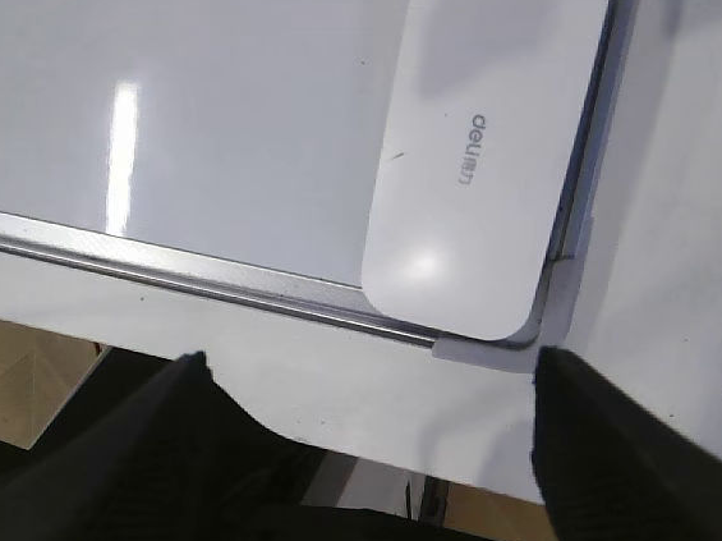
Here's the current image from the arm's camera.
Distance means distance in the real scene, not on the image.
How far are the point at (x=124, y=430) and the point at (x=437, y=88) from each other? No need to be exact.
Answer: 6 inches
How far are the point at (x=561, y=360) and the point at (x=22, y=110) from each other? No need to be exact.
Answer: 10 inches
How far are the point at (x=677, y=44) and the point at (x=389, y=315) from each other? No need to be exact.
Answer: 6 inches
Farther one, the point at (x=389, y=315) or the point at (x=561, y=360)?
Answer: the point at (x=389, y=315)
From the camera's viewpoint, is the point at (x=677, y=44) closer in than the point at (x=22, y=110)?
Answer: yes
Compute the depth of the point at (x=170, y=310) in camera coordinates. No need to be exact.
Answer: 12 inches
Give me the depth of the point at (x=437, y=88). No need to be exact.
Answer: 8 inches
